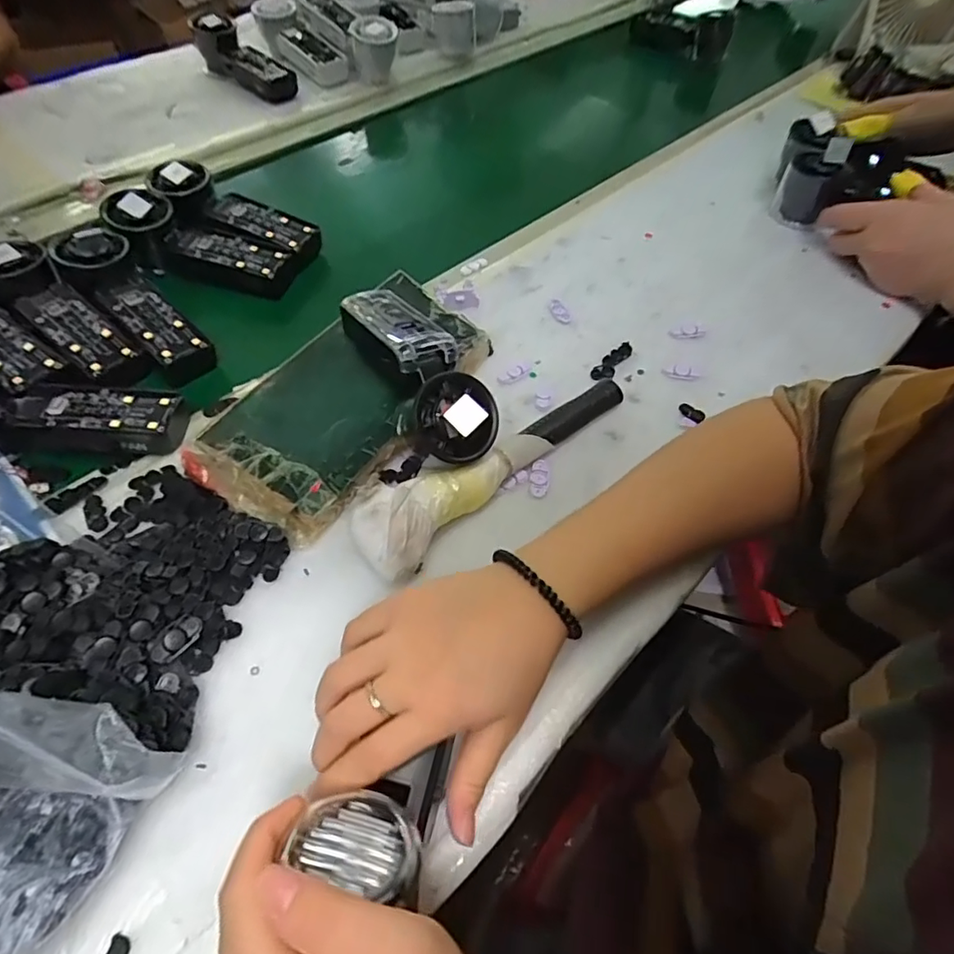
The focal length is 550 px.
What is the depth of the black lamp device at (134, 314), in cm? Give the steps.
Edges: (68, 232), (208, 372)
Real span: about 16.1 cm
Span in pixels = sqrt((208 - 68)^2 + (372 - 232)^2) = 198 px
Depth = focal length * real span / span in pixels = 550 * 16.1 / 198 = 44.7 cm
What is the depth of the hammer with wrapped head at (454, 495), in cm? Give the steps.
Edges: (377, 575), (610, 381)
Real span: about 20.9 cm
Span in pixels = sqrt((610 - 377)^2 + (575 - 381)^2) = 303 px
Depth = focal length * real span / span in pixels = 550 * 20.9 / 303 = 37.9 cm
